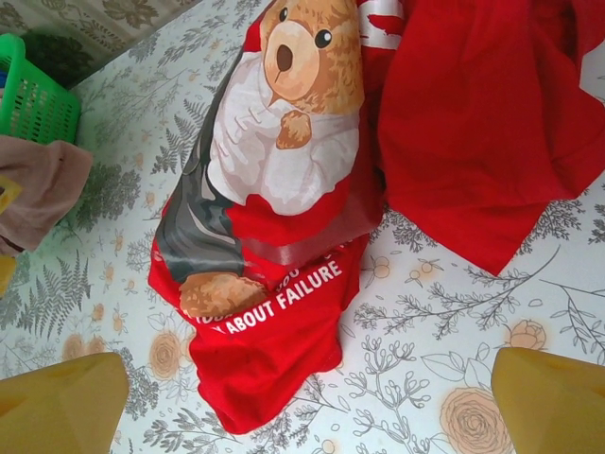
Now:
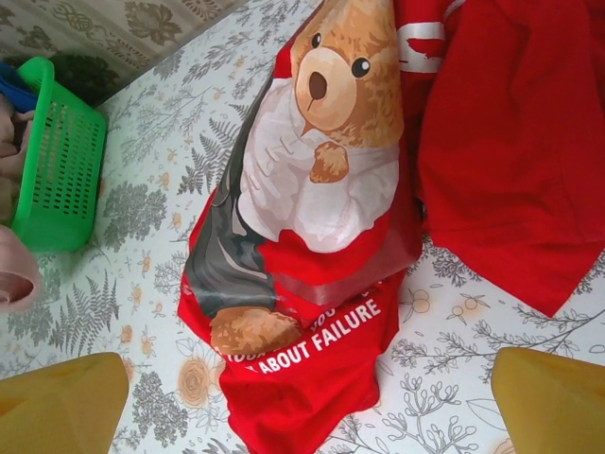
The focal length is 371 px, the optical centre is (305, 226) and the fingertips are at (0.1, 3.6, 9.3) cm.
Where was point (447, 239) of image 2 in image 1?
[402, 202]
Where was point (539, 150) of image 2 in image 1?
[484, 118]
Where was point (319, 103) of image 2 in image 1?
[285, 74]
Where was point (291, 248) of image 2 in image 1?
[258, 211]
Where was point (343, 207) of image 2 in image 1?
[306, 171]
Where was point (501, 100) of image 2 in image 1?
[452, 73]
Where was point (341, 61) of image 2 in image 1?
[306, 34]
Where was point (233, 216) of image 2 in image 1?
[202, 182]
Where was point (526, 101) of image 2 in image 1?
[473, 73]
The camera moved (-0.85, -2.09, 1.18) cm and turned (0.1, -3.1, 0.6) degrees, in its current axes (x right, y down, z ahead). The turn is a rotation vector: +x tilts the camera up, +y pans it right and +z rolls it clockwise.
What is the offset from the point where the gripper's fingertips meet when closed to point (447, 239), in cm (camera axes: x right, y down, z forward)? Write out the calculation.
Match in image 1: (402, 202)
Lens distortion: small
With the camera's turn undone = (402, 202) rotated by (-0.1, 3.1, -0.6) degrees = (424, 201)
Parallax in y = 201 - 239 = -38 px
Pixels from centre = 201 - 226 = -25 px
Depth = (focal length * move down - pixels from centre * move ahead) / parallax = (371 * (-2.09) - (-25) * 1.18) / (-38) = (-775.39 - (-29.5)) / (-38) = -745.89 / (-38) = 19.6 cm
Right of the camera = (x - centre x) * depth / focal length = (447 - 305) * 19.6 / 371 = 7.5 cm
Down from the camera = (y - centre y) * depth / focal length = (239 - 226) * 19.6 / 371 = 0.7 cm
From the fingertips = (right, down, depth) - fingertips = (7.5, 0.7, 19.6) - (0.1, 3.6, 9.3) = (7.4, -2.9, 10.3) cm
Would closing now pinch that exact spot? no
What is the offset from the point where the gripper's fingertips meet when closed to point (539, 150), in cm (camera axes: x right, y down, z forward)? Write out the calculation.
Match in image 1: (484, 118)
Lens distortion: small
With the camera's turn undone = (484, 118) rotated by (-0.1, 3.1, -0.6) degrees = (508, 114)
Parallax in y = 114 - 150 = -36 px
Pixels from centre = 114 - 226 = -112 px
Depth = (focal length * move down - pixels from centre * move ahead) / parallax = (371 * (-2.09) - (-112) * 1.18) / (-36) = (-775.39 - (-132.16)) / (-36) = -643.23 / (-36) = 17.9 cm
Right of the camera ~ 11.5 cm
Down from the camera ~ -3.7 cm
From the fingertips = (right, down, depth) - fingertips = (11.5, -3.7, 17.9) - (0.1, 3.6, 9.3) = (11.4, -7.3, 8.6) cm
Would closing now pinch that exact spot? no
